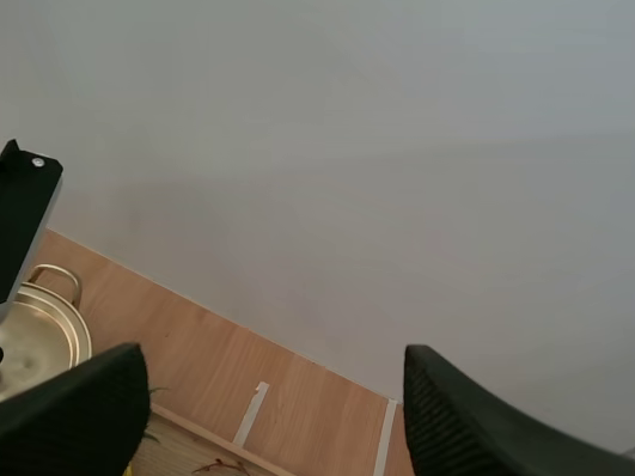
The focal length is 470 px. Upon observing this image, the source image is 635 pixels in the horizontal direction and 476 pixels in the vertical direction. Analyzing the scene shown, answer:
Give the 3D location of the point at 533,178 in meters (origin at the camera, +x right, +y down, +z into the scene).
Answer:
(0.173, -0.047, 0.364)

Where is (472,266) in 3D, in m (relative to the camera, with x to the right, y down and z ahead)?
(0.147, 0.026, 0.434)

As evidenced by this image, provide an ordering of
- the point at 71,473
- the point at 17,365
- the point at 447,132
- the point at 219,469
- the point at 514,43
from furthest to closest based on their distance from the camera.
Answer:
the point at 219,469 > the point at 17,365 > the point at 447,132 > the point at 514,43 > the point at 71,473

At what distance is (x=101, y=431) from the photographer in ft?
0.310

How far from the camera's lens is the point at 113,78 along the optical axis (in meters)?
0.426

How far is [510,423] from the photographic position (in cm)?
7.3

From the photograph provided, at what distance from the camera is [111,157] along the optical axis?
1.600 feet

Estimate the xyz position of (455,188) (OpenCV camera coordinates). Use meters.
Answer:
(0.117, -0.042, 0.390)

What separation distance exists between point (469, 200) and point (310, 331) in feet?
0.873

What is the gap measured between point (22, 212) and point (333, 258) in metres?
0.284

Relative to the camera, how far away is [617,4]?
0.915 feet

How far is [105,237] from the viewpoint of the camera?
57.3 cm

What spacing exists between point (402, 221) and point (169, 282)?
1.053ft

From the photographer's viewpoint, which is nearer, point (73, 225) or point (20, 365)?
point (20, 365)

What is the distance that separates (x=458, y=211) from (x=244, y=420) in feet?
1.080

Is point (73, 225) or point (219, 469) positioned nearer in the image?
point (219, 469)

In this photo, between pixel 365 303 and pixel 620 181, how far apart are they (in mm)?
267

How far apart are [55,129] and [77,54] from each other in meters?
0.102

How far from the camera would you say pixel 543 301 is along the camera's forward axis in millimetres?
436

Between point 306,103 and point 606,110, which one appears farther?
point 306,103

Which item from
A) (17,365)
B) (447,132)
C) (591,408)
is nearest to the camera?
(447,132)

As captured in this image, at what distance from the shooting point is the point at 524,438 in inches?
2.67

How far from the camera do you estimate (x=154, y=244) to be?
0.554 metres
